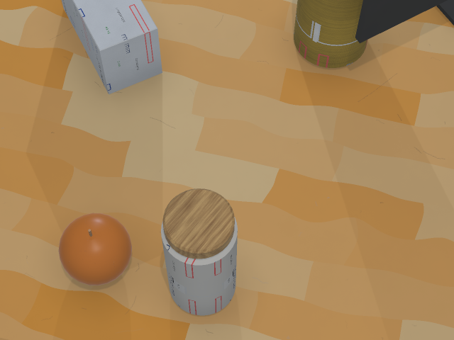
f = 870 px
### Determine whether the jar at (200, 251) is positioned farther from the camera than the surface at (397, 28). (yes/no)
no

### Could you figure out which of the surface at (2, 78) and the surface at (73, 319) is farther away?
surface at (2, 78)

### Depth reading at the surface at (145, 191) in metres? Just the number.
0.863

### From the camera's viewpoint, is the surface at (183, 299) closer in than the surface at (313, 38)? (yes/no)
yes

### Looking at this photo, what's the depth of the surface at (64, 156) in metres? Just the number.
0.882

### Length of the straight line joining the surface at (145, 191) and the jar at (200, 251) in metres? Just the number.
0.202

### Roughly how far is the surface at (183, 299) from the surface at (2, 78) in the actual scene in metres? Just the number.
0.332

